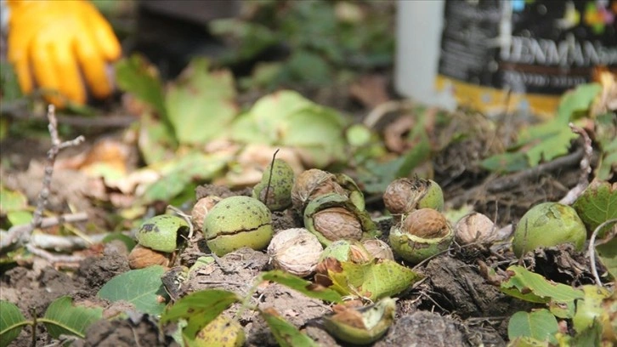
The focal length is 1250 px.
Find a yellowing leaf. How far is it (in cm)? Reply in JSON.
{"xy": [372, 279], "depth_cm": 77.0}
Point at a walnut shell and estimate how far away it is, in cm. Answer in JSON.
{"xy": [412, 196], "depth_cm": 81.7}
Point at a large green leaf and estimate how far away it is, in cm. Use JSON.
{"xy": [294, 127], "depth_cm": 121.0}
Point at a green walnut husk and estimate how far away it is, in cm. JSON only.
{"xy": [337, 219], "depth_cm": 80.3}
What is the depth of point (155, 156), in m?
1.195
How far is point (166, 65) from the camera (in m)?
1.560
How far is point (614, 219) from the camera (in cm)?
81.1
